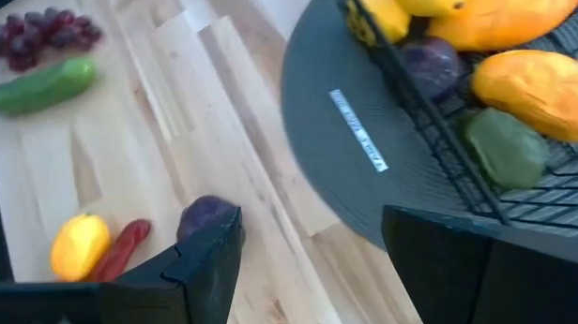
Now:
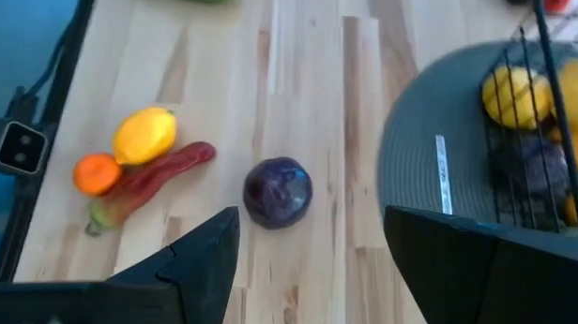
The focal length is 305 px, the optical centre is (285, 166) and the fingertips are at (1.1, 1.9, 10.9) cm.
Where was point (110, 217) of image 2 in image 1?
out of view
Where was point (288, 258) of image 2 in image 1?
[257, 281]
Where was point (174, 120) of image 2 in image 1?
[97, 218]
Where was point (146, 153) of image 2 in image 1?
[83, 263]
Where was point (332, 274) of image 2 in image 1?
[302, 272]
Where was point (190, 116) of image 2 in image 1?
[113, 204]
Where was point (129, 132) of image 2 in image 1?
[60, 252]
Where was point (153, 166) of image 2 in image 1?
[98, 270]
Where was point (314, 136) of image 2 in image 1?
[223, 154]
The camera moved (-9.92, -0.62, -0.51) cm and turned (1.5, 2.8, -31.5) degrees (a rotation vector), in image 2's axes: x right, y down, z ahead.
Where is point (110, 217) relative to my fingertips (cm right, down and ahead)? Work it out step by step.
Match in image 1: out of view, so can't triangulate
Estimated depth ≈ 27.9 cm
Right of the camera ≈ -16.2 cm
Down from the camera ≈ 4.7 cm
Offset = (right, down, depth) - fingertips = (-16.2, 4.7, 27.9) - (1.1, 1.9, 10.9) = (-17.3, 2.8, 17.0) cm
If I closed now, would that point be between the fingertips? no
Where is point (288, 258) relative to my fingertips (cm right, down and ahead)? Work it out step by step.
Match in image 1: (257, 281)
Lens distortion: small
Without the rotation = (257, 281) rotated by (-1.5, -2.8, 31.5) degrees = (183, 255)
Parallax in x = 183 - 288 = -105 px
Pixels from centre = 183 - 285 = -102 px
Depth = (focal length * move right - pixels from centre * move ahead) / parallax = (305 * (-9.92) - (-102) * (-0.51)) / (-105) = (-3025.6 - 52.02) / (-105) = -3077.62 / (-105) = 29.3 cm
Right of the camera = (x - centre x) * depth / focal length = (288 - 285) * 29.3 / 305 = 0.3 cm
Down from the camera = (y - centre y) * depth / focal length = (258 - 166) * 29.3 / 305 = 8.8 cm
Offset = (right, down, depth) - fingertips = (0.3, 8.8, 29.3) - (1.1, 1.9, 10.9) = (-0.8, 6.9, 18.4) cm
If I closed now, would that point be between the fingertips? no
